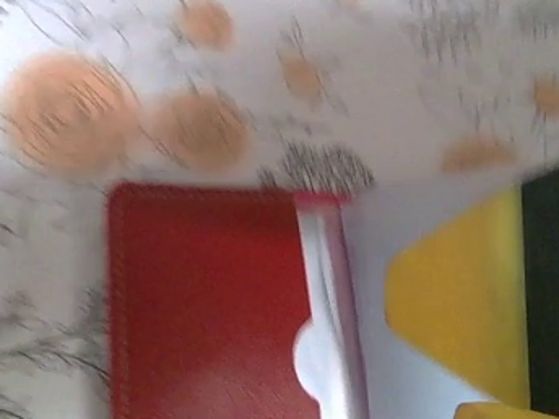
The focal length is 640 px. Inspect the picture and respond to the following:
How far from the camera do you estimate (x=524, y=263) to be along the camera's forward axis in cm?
10.0

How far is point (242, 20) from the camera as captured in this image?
0.721ft

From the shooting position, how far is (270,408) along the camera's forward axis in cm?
17.8

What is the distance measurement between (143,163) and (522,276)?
0.123 meters

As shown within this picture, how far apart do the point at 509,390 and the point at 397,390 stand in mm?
92

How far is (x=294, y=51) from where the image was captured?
0.223m

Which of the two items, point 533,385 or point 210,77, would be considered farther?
point 210,77

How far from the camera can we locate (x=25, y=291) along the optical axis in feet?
0.554

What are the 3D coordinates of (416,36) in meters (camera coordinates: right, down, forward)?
(0.051, -0.065, 0.245)

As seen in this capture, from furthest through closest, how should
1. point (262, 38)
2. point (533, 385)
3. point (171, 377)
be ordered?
point (262, 38), point (171, 377), point (533, 385)

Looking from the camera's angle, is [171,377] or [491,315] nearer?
[491,315]

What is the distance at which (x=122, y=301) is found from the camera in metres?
0.170

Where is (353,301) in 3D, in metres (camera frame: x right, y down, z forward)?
(0.023, 0.029, 0.204)

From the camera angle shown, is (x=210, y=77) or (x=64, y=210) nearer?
(x=64, y=210)

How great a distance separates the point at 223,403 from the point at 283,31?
128 mm

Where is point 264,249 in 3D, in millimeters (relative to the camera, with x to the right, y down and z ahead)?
(-5, 12, 190)

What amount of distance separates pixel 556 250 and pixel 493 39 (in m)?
0.181

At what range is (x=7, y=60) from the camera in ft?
0.607

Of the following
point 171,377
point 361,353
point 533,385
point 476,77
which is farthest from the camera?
point 476,77

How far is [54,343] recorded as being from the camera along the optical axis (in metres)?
0.168

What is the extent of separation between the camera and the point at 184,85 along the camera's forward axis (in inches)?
8.05

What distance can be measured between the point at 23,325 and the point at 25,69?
78 mm

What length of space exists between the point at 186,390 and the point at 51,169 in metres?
0.075
